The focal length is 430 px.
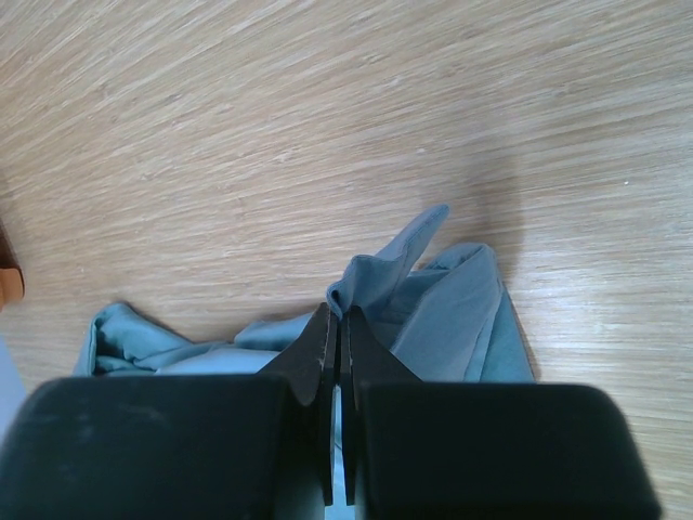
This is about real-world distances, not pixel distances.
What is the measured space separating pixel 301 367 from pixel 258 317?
281mm

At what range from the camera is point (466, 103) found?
0.741ft

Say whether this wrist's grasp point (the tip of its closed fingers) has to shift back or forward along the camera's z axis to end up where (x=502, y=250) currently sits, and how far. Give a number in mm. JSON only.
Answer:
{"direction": "forward", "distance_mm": 89}

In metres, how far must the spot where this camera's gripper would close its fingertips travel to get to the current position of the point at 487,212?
0.127

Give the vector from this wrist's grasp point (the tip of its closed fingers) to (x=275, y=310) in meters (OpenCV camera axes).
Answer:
(-0.056, 0.023, 0.194)

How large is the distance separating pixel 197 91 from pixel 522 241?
25.5cm

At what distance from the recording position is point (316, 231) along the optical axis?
0.985 ft

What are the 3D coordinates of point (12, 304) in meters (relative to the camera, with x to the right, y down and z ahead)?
(-0.497, 0.067, 0.621)

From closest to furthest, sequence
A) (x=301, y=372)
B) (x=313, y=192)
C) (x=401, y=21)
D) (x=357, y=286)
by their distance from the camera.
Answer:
(x=301, y=372) < (x=357, y=286) < (x=401, y=21) < (x=313, y=192)

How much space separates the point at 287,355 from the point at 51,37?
0.456m

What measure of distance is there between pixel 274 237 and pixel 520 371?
0.628 feet

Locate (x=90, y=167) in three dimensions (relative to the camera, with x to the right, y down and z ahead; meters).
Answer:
(-0.257, -0.092, 0.418)

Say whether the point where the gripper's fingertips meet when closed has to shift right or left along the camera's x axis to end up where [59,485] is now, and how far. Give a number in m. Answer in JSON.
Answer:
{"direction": "left", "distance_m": 0.018}

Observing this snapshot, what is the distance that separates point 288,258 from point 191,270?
0.383ft

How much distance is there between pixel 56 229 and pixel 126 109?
213 mm

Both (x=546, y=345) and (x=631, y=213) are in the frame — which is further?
(x=546, y=345)

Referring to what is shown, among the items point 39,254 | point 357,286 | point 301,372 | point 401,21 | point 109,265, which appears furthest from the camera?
point 39,254

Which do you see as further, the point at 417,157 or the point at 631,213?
the point at 417,157

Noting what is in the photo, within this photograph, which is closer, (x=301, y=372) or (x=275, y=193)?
(x=301, y=372)

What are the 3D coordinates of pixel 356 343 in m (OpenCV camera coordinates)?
(0.002, 0.020, 0.101)

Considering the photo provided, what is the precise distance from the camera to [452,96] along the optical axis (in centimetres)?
22.8

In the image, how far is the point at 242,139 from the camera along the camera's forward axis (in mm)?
310

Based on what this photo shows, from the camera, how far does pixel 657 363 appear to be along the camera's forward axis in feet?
0.705

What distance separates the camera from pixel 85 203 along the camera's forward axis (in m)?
0.442

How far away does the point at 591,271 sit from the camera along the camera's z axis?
8.59 inches

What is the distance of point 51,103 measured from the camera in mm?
422

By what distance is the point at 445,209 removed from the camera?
23.9 centimetres
